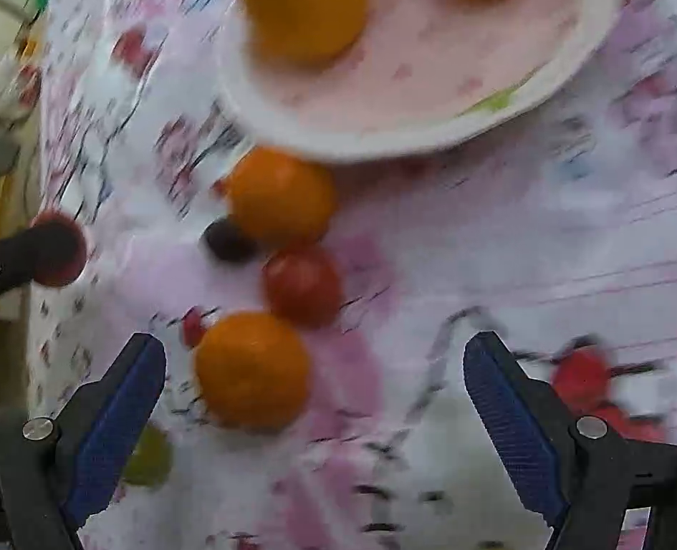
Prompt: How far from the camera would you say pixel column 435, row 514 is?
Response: 122 millimetres.

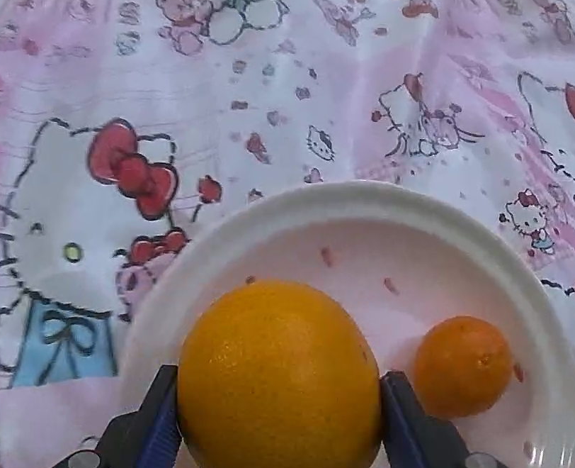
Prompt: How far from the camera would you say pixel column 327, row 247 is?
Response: 193 millimetres.

